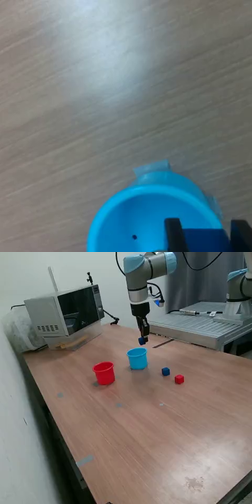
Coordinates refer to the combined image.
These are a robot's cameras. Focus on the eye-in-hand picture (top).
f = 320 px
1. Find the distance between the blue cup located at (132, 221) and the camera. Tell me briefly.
11.6 inches.
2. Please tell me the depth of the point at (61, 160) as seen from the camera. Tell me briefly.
Around 12.3 inches.
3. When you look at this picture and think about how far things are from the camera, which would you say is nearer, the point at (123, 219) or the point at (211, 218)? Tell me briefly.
Going with the point at (211, 218).
